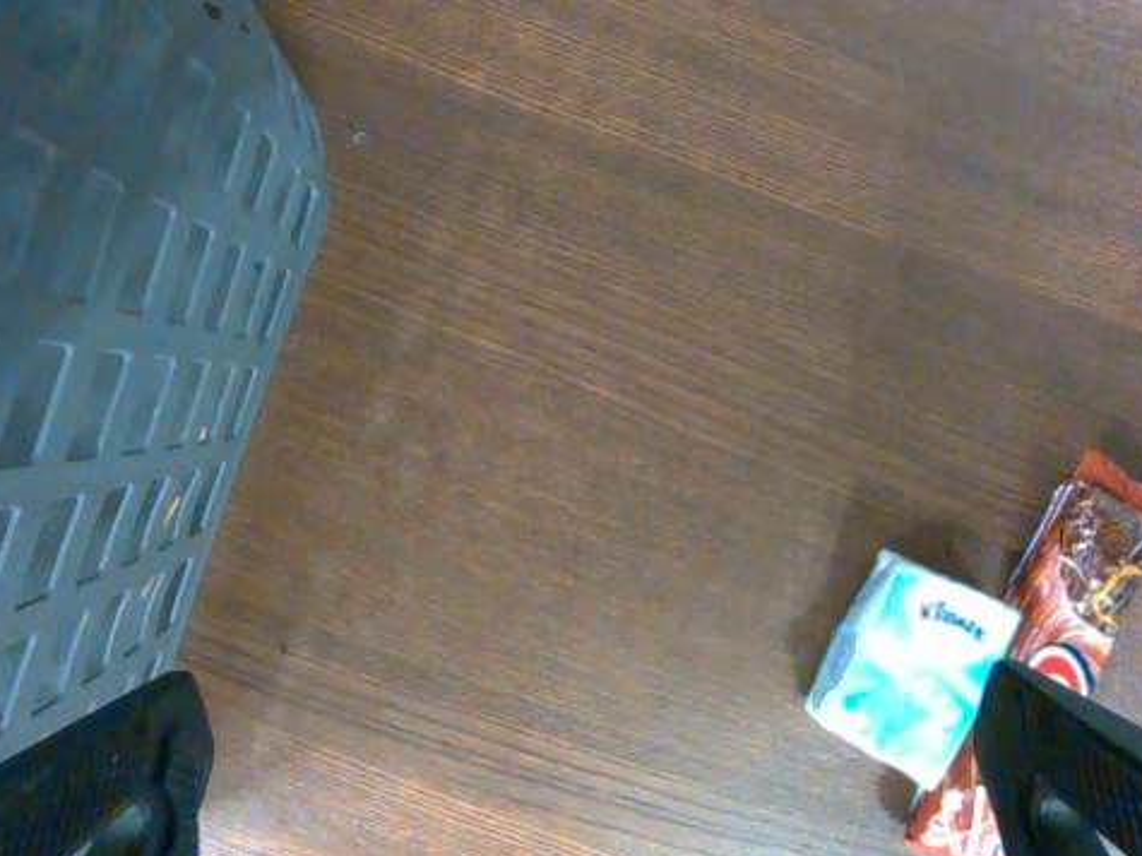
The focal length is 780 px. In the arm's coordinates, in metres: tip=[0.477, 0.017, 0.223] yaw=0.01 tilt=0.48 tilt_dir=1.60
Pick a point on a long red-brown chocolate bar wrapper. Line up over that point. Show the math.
Long red-brown chocolate bar wrapper: at (1111, 518)
Where the gripper would land: (602, 527)
Gap right in the picture: about 0.195 m
Gap up in the picture: about 0.008 m
Picture right, in the arm's axes = (cos(yaw), sin(yaw)) = (cos(0.01), sin(0.01)) = (1.000, 0.010)
Picture up, in the arm's axes = (-sin(yaw), cos(yaw)) = (-0.010, 1.000)
Move = gap right * picture right + gap up * picture up = 0.195 * (1.000, 0.010) + 0.008 * (-0.010, 1.000) = (0.195, 0.010) m
New position = tip + move = (0.477, 0.017) + (0.195, 0.010) = (0.672, 0.027) m
Distance to move = sqrt(0.195^2 + 0.010^2) = 0.195 m
Lined up already (within 0.02 m)? 0.195 >= 0.02, so no
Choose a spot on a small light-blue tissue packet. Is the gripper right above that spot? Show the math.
Small light-blue tissue packet: at (924, 633)
Where the gripper would land: (602, 527)
Gap right in the picture: about 0.122 m
Gap up in the picture: about -0.036 m
Picture right, in the arm's axes = (cos(yaw), sin(yaw)) = (cos(0.01), sin(0.01)) = (1.000, 0.010)
Picture up, in the arm's axes = (-sin(yaw), cos(yaw)) = (-0.010, 1.000)
Move = gap right * picture right + gap up * picture up = 0.122 * (1.000, 0.010) + (-0.036) * (-0.010, 1.000) = (0.122, -0.035) m
New position = tip + move = (0.477, 0.017) + (0.122, -0.035) = (0.599, -0.018) m
Distance to move = sqrt(0.122^2 + (-0.035)^2) = 0.127 m
Lined up (within 0.02 m)? 0.127 >= 0.02, so no
